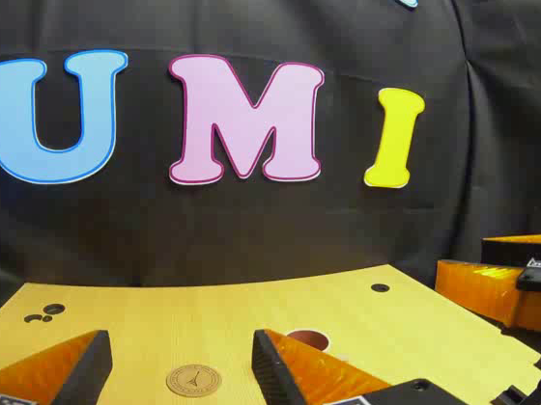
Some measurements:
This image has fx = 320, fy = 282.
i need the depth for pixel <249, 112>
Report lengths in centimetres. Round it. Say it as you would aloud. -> sixty-five centimetres
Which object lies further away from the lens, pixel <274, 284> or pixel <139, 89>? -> pixel <274, 284>
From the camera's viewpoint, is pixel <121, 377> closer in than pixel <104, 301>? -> yes
